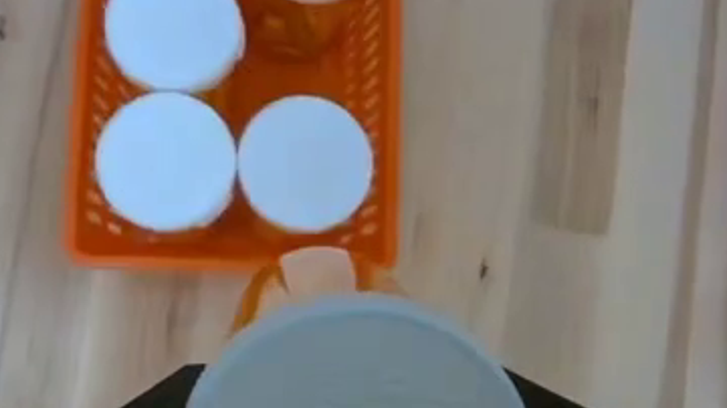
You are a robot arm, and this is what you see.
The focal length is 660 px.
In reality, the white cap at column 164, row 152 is 4.4 cm wide.
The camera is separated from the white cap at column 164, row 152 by 21.1 cm.
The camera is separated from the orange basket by 26.5 cm.
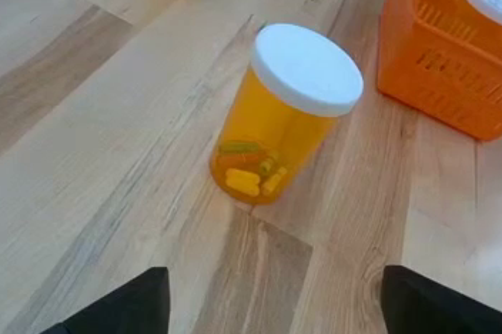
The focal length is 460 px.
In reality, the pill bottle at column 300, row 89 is 3.8 cm wide.
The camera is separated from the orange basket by 28.1 cm.
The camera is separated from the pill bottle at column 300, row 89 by 16.1 cm.
